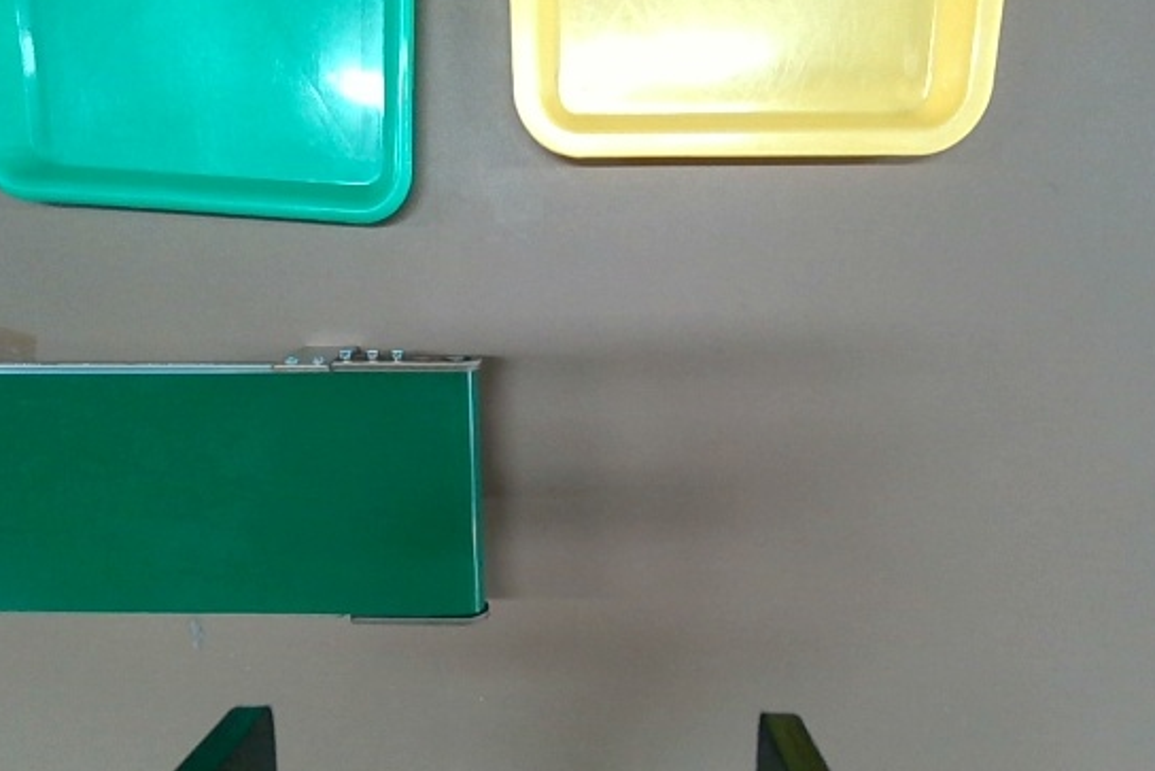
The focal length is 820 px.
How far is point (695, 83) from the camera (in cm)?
47.5
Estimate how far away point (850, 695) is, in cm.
58.5
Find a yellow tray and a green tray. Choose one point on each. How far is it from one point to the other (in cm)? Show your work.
Yellow tray: pixel (761, 41), depth ≈ 46.9 cm
Green tray: pixel (192, 60), depth ≈ 47.5 cm
Offset in the image plane ≈ 33.0 cm
Depth offset = 47.5 - 46.9 = 0.6 cm
Total distance = √(offset in the image plane² + depth offset²) = √(33.0² + 0.6²) = 33.0 cm
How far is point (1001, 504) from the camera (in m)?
0.544
